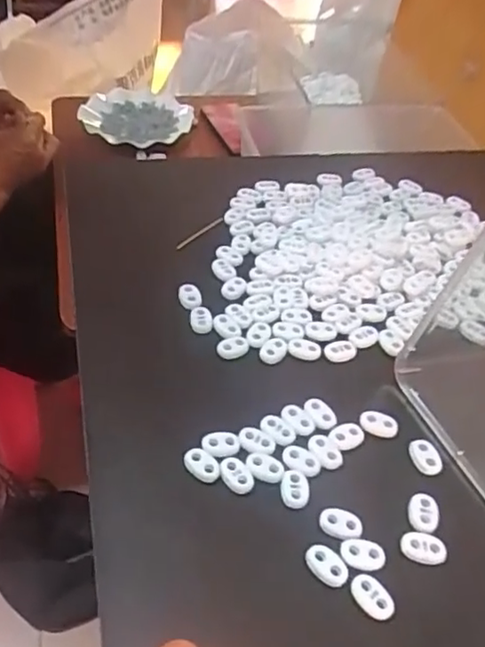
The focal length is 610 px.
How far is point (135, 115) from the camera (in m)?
1.04
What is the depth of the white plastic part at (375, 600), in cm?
30.9
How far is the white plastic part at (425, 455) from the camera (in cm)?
36.5
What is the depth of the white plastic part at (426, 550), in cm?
32.8
